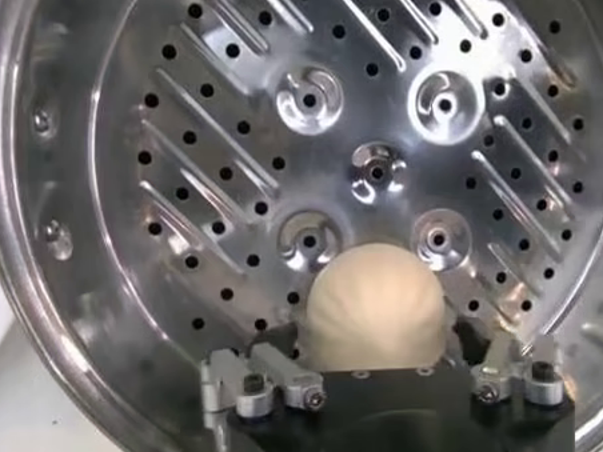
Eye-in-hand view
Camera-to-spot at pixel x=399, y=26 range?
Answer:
Roughly 220 millimeters.
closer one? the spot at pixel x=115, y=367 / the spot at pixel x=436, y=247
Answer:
The spot at pixel x=115, y=367.
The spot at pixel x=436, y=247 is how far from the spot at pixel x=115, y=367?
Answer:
Roughly 165 millimeters.
